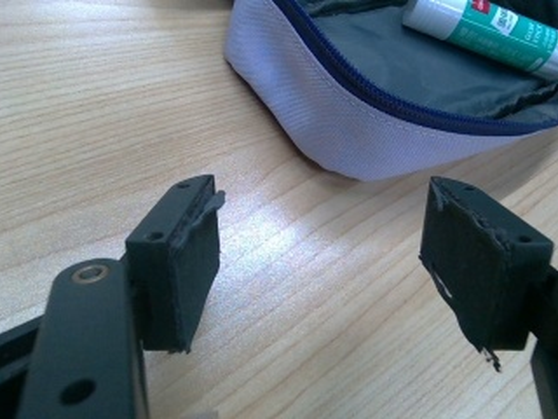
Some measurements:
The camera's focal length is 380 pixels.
Is there a glue stick in this image? Reply YES or NO.
YES

